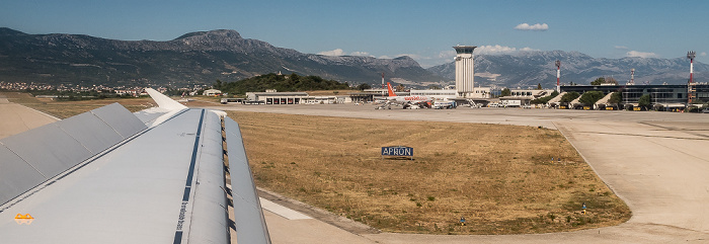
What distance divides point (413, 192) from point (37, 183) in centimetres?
2424

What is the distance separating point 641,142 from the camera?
177ft

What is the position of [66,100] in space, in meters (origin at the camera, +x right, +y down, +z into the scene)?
(-17.97, -1.33, 34.19)

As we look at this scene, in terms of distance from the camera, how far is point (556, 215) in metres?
25.7

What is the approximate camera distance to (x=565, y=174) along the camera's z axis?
37.2m

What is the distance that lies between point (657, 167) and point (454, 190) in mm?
17040

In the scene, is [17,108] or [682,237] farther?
[17,108]

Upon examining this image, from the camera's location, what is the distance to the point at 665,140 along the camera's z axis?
183ft

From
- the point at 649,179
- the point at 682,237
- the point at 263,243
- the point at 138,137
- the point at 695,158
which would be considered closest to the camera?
the point at 263,243

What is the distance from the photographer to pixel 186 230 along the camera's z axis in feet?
19.3

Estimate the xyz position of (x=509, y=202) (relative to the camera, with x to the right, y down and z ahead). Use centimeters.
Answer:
(802, 418, 2828)

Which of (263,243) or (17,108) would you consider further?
(17,108)

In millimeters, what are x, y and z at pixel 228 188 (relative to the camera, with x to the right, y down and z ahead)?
(-2342, 1241, 10180)

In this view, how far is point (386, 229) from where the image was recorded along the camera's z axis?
74.1ft

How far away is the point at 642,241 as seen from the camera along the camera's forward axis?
20.8 metres

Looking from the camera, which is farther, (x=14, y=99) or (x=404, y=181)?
(x=404, y=181)

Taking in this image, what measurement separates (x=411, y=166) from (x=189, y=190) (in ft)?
111

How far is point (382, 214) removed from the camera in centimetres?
2534

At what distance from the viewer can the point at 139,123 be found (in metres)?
16.1

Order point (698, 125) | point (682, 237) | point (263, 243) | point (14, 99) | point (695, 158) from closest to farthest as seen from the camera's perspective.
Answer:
point (263, 243), point (682, 237), point (14, 99), point (695, 158), point (698, 125)

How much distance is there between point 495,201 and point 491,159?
16418 mm

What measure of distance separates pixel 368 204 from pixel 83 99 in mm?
25140

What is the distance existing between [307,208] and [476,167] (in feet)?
59.6
